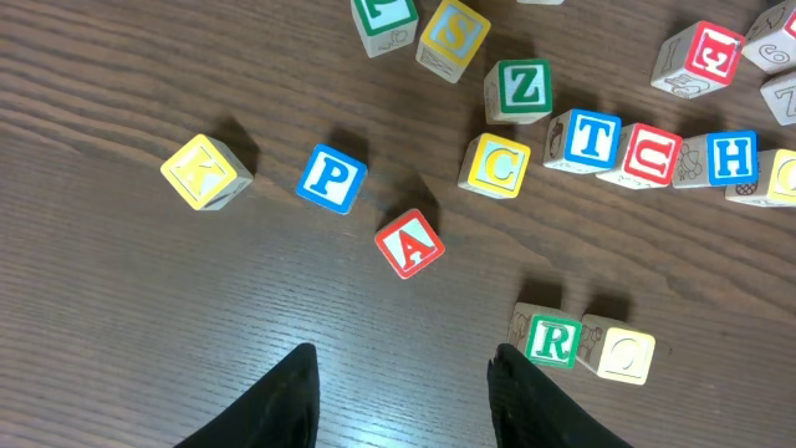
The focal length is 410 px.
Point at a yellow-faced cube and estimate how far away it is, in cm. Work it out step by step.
Location: (615, 349)
Opposite edges: (609, 379), (620, 323)
Size in pixels = √((620 - 609)² + (379 - 323)²) = 57 px
Actual size ≈ 3.3 cm
Depth = focal length · actual size / size in pixels = 410 · 3.3 / 57 = 23.7 cm
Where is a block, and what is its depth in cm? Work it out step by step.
Location: (205, 173)
Opposite edges: (183, 147), (230, 201)
Size in pixels = √((230 - 183)² + (201 - 147)²) = 72 px
Actual size ≈ 3.8 cm
Depth = focal length · actual size / size in pixels = 410 · 3.8 / 72 = 21.6 cm
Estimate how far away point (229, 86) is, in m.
0.243
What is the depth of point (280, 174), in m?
0.247
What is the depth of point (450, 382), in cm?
25.7
